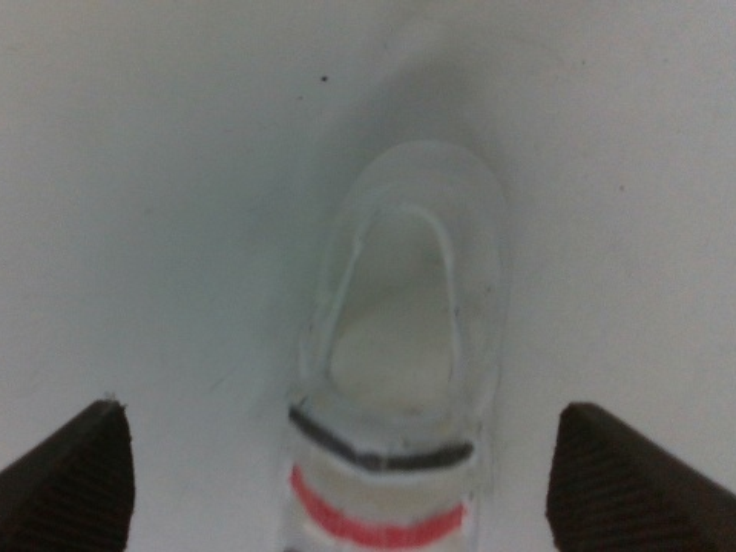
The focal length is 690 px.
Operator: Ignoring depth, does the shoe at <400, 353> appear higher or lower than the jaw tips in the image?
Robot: Higher.
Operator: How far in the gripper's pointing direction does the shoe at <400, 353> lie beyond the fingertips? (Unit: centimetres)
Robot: Approx. 6.2 centimetres.
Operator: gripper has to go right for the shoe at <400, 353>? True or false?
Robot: true
